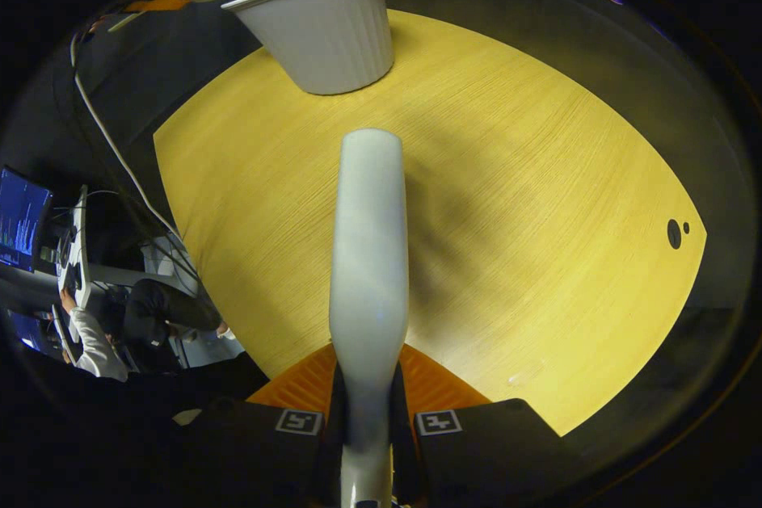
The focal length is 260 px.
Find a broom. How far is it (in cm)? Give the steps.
Pixel: (368, 262)
Opposite edges: (328, 323), (406, 325)
Apparent size = √((406 − 328)² + (325 − 323)²) = 78 px
Actual size ≈ 3.2 cm
Distance = focal length × actual size / apparent size = 260 × 3.2 / 78 = 10.7 cm
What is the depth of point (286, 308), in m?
0.250
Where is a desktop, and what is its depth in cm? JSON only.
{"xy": [533, 221], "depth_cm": 21.6}
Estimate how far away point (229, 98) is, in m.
0.312
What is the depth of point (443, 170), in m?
0.242
